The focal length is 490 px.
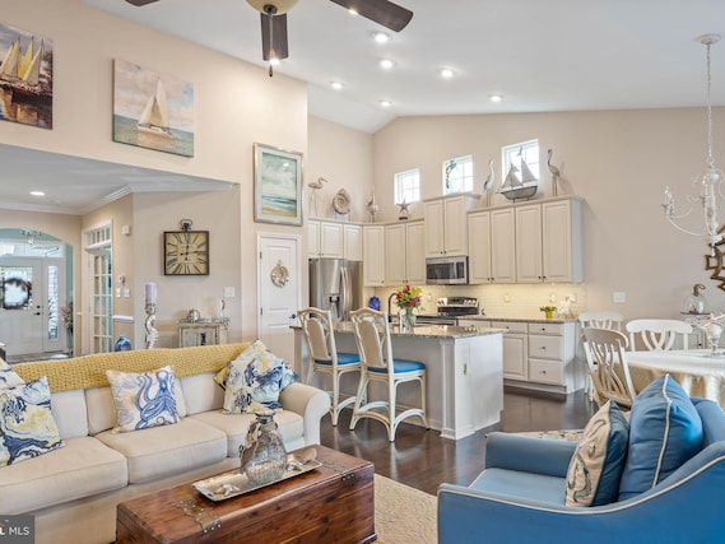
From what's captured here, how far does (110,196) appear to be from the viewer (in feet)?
21.6

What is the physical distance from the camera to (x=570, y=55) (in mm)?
4380

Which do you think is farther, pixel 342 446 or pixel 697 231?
pixel 697 231

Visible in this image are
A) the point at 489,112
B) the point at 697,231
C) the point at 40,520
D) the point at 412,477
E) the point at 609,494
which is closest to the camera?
the point at 609,494

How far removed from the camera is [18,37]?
4207 mm

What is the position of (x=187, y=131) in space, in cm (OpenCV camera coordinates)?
(-194, -155, 540)

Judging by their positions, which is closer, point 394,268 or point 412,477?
point 412,477

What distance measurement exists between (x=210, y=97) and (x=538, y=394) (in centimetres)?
514

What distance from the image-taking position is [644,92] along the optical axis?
509 centimetres

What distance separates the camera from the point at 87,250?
7.89 meters

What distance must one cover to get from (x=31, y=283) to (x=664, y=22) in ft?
36.9

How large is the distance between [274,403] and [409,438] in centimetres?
133

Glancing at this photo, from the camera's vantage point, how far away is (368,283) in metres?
8.10

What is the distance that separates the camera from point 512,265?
6.45 metres

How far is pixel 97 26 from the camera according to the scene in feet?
15.5

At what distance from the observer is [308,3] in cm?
417

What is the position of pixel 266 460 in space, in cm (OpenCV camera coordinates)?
(-41, 82, 212)

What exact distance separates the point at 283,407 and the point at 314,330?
1.32 meters

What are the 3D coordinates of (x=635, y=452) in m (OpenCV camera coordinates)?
(0.80, 0.53, 1.45)

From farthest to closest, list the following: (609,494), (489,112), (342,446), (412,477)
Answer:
(489,112) → (342,446) → (412,477) → (609,494)

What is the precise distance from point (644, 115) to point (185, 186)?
214 inches

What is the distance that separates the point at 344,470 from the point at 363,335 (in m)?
1.98

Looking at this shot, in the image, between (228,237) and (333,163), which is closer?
(228,237)
